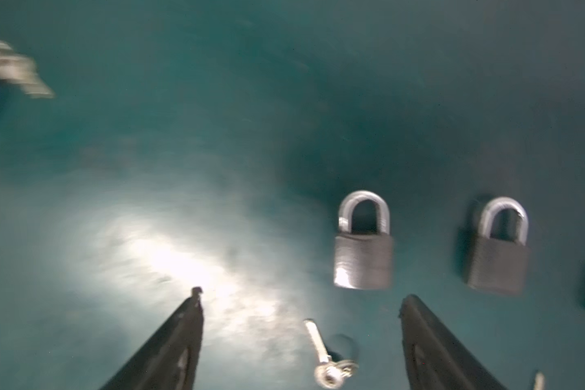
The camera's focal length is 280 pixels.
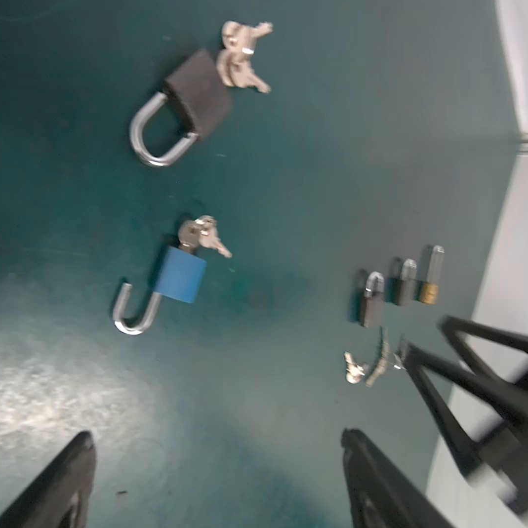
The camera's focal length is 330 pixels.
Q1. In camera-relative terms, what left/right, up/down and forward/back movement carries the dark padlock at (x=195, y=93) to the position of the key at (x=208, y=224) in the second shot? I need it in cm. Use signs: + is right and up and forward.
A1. 0.6, -5.8, 3.0

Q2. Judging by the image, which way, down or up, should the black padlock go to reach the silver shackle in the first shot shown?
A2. up

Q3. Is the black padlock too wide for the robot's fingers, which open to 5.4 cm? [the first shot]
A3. No.

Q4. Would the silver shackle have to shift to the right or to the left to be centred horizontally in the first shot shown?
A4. left

